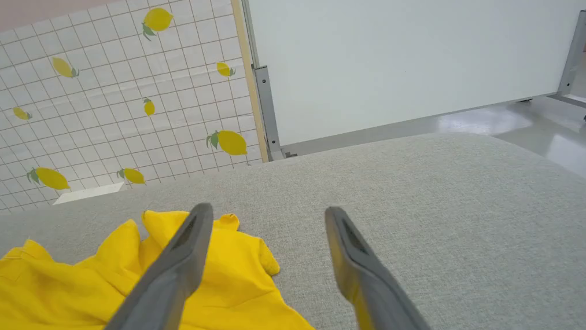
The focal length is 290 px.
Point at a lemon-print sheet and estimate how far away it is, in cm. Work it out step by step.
Position in the image: (92, 99)
Edges: (43, 20), (79, 189)
Size in the image = √((79 - 43)² + (189 - 20)²) = 173 px
Physical size ≈ 47.5 cm
Distance from the camera = focal length · physical size / size in the image = 290 · 47.5 / 173 = 79.6 cm
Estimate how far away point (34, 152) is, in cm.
83.3
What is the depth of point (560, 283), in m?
0.181
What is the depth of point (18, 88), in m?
0.738
